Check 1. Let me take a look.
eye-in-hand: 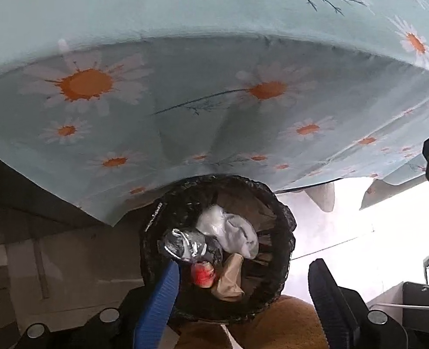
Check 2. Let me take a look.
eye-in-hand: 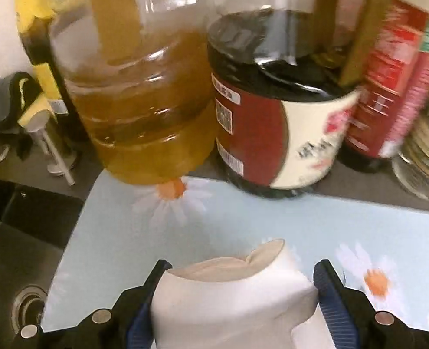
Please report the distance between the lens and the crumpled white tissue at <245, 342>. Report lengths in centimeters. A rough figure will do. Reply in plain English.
Relative to the camera, the crumpled white tissue at <245, 342> sits at a depth of 7cm.
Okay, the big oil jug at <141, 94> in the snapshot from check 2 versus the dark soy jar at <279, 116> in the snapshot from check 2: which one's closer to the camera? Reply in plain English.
The nearer to the camera, of the big oil jug at <141, 94> in the snapshot from check 2 and the dark soy jar at <279, 116> in the snapshot from check 2, is the dark soy jar.
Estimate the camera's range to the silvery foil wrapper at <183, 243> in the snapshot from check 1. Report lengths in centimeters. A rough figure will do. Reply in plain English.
The silvery foil wrapper at <183, 243> in the snapshot from check 1 sits 45cm from the camera.
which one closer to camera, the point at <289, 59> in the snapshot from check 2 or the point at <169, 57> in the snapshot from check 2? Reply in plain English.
Of the two, the point at <289, 59> in the snapshot from check 2 and the point at <169, 57> in the snapshot from check 2, the one nearest the camera is the point at <289, 59> in the snapshot from check 2.
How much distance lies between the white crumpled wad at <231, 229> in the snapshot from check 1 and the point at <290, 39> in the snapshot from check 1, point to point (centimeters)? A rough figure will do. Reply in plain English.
The segment joining the white crumpled wad at <231, 229> in the snapshot from check 1 and the point at <290, 39> in the snapshot from check 1 has a length of 40cm.
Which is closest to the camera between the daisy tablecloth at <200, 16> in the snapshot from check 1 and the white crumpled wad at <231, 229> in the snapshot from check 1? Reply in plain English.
Out of the daisy tablecloth at <200, 16> in the snapshot from check 1 and the white crumpled wad at <231, 229> in the snapshot from check 1, closest to the camera is the daisy tablecloth.
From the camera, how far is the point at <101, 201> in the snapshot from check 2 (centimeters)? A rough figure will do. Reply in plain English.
The image puts the point at <101, 201> in the snapshot from check 2 at a depth of 22cm.
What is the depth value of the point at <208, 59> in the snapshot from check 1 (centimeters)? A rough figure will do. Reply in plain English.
The camera is separated from the point at <208, 59> in the snapshot from check 1 by 12cm.
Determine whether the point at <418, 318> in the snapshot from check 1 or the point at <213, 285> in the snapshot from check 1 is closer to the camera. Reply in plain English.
For the point at <418, 318> in the snapshot from check 1 versus the point at <213, 285> in the snapshot from check 1, closer to the camera is the point at <213, 285> in the snapshot from check 1.
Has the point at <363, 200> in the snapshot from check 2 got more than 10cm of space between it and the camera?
yes
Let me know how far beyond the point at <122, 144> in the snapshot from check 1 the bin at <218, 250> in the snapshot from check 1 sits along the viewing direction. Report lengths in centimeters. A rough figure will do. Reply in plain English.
The bin at <218, 250> in the snapshot from check 1 is farther from the camera than the point at <122, 144> in the snapshot from check 1 by 29cm.
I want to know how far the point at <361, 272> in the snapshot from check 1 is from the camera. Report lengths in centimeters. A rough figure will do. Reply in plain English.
The point at <361, 272> in the snapshot from check 1 is at a depth of 104cm.
